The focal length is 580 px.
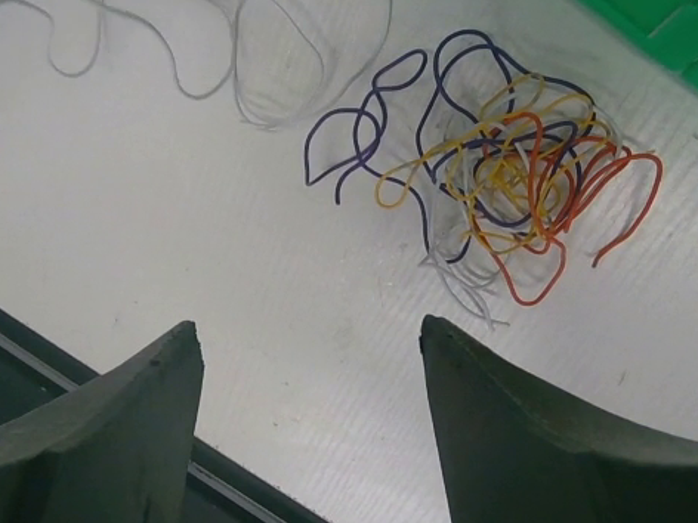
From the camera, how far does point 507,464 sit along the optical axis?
8.6cm

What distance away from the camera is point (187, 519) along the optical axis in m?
0.370

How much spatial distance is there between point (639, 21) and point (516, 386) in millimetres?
162

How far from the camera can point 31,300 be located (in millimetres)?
362

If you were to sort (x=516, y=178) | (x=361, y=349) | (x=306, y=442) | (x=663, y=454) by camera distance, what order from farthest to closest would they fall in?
(x=306, y=442) → (x=361, y=349) → (x=516, y=178) → (x=663, y=454)

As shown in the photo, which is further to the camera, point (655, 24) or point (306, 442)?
point (306, 442)

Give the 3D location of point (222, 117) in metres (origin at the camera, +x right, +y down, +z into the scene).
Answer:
(-0.064, -0.073, 0.289)

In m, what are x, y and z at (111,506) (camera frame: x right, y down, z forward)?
(-0.035, 0.036, 0.082)

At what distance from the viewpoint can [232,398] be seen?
0.336m

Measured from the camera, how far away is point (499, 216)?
0.865 feet

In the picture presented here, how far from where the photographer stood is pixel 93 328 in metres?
0.353

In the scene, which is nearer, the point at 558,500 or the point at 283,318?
the point at 558,500

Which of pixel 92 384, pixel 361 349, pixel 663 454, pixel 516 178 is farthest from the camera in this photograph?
pixel 361 349

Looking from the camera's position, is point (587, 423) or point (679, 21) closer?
point (587, 423)

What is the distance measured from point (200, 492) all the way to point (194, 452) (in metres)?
0.029

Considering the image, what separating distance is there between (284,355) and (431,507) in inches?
4.55

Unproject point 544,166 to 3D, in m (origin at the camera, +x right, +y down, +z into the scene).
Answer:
(0.082, -0.040, 0.247)

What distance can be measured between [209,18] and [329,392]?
0.663ft

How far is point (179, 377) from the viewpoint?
0.121 m

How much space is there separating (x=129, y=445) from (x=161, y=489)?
0.90 inches

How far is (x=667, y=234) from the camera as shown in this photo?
24.7 cm

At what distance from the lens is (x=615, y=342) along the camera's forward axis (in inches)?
10.44

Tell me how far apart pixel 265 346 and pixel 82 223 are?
0.433 feet
